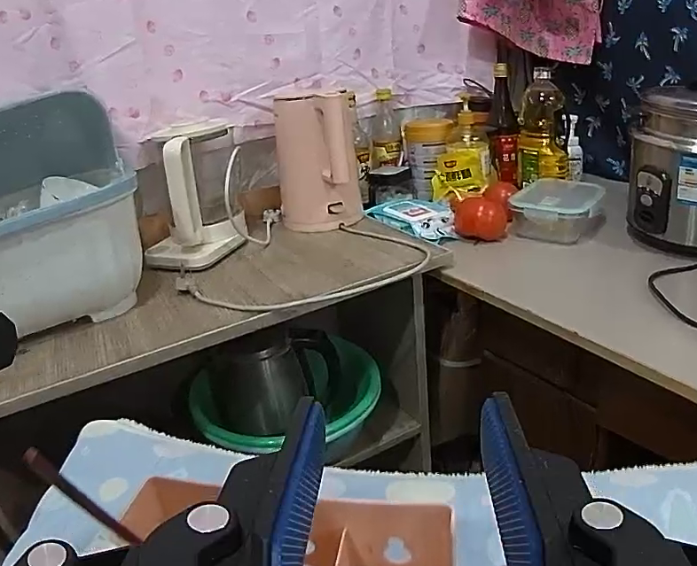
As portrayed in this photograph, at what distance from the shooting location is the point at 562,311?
2.233 feet

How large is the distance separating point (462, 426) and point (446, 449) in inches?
2.80

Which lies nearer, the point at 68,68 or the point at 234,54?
the point at 68,68

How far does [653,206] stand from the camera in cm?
78.4

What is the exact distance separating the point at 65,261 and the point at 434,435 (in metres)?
0.762

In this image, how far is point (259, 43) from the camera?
0.961 m

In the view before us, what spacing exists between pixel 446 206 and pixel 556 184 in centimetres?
21.6

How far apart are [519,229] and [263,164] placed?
502mm

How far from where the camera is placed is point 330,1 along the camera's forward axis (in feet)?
3.304

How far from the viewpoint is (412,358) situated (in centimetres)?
95.8

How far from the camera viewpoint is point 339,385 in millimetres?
974

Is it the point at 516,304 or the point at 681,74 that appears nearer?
the point at 516,304

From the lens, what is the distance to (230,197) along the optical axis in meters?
0.889

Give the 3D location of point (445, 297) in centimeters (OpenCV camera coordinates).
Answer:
(17.6, 2.6, 99.2)

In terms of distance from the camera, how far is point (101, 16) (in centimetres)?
78.2

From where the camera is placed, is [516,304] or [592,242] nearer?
[516,304]

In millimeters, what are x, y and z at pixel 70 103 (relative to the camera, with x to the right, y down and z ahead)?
(-424, -266, 723)

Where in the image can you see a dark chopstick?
[72,492]
